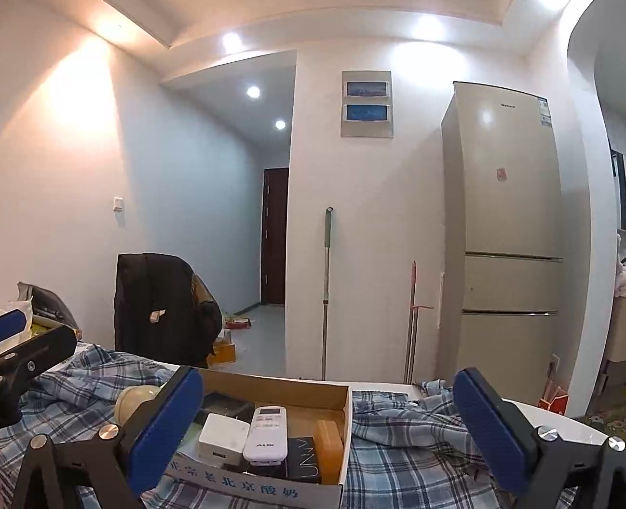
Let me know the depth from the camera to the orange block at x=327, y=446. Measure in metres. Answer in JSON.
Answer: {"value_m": 0.237}
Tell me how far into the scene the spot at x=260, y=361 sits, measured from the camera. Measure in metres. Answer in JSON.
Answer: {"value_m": 2.355}
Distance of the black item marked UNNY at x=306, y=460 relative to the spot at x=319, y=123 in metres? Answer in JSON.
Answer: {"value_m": 1.850}
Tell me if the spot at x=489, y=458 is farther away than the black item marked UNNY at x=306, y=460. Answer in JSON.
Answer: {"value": false}
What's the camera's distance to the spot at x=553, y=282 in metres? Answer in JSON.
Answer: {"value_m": 1.021}
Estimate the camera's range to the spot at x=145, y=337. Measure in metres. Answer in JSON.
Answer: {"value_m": 1.387}
